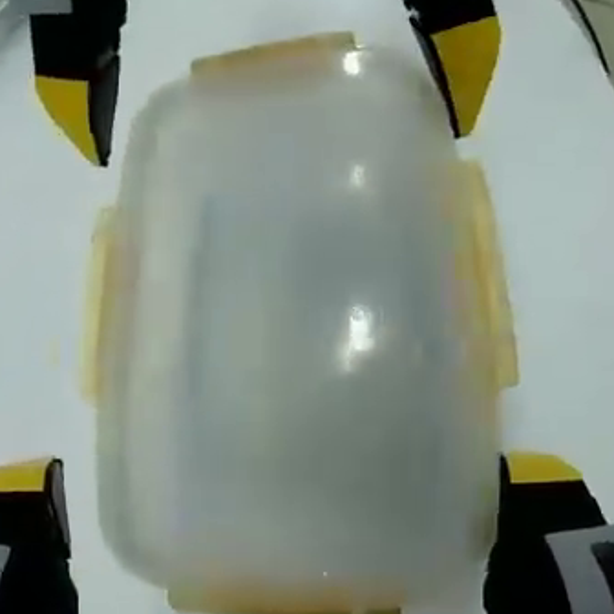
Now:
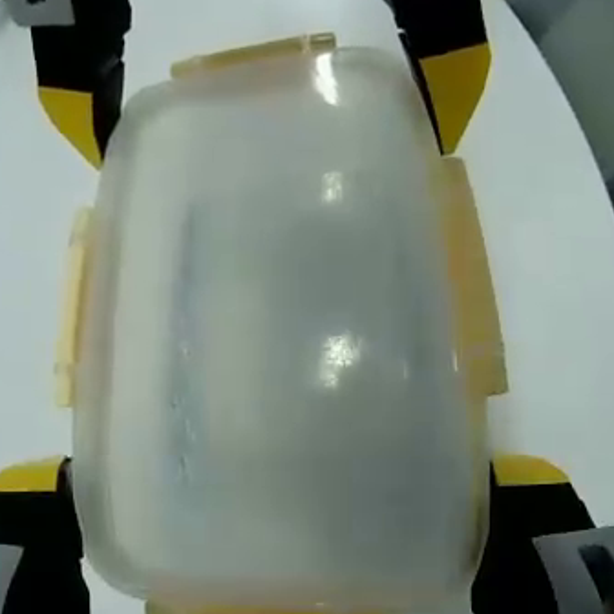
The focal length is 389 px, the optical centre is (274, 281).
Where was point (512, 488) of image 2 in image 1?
on the gripper
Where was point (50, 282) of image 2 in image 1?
[93, 535]
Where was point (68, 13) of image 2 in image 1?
on the gripper
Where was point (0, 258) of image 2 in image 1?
hidden
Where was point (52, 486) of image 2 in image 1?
on the gripper
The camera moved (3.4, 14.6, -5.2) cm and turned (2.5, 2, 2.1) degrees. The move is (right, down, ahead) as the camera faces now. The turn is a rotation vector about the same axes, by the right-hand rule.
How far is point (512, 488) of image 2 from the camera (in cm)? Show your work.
In image 1: it moves with the camera, so can't triangulate
Depth ~ 7.0 cm
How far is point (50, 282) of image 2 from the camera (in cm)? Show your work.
In image 1: (93, 535)
Lens distortion: too large to triangulate
Depth ~ 20.0 cm
